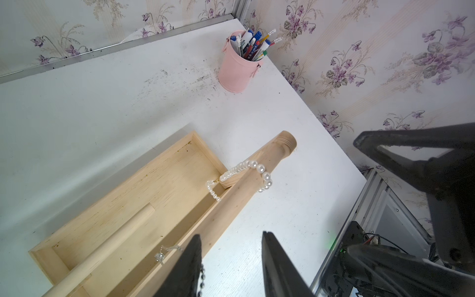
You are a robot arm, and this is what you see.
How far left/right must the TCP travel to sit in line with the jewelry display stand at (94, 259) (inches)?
Just about 5.7 inches left.
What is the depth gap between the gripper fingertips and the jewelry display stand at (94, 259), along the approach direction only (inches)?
Around 1.7 inches to go.
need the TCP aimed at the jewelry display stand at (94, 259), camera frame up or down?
Down in the wrist-cam view.
